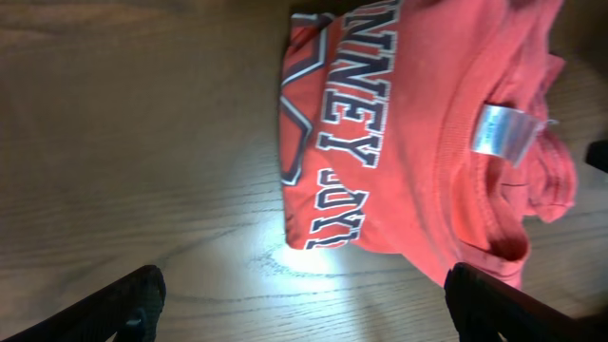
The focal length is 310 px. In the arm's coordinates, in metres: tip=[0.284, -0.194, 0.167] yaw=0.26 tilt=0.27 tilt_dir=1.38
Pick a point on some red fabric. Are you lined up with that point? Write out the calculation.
Red fabric: at (431, 199)
Spot straight below the gripper: (281, 172)
Offset right in the image ~ 0.092 m
Offset up in the image ~ -0.005 m
Image right, in the arm's axes = (cos(yaw), sin(yaw)) = (cos(0.26), sin(0.26)) = (0.966, 0.257)
Image up, in the arm's axes = (-sin(yaw), cos(yaw)) = (-0.257, 0.966)
Move = offset right * image right + offset up * image up = 0.092 * (0.966, 0.257) + (-0.005) * (-0.257, 0.966) = (0.090, 0.019) m
Goal = tip + move = (0.284, -0.194) + (0.090, 0.019) = (0.374, -0.175) m
Distance to move = sqrt(0.090**2 + 0.019**2) = 0.092 m
Lined up (within 0.02 m)? 0.092 >= 0.02, so no
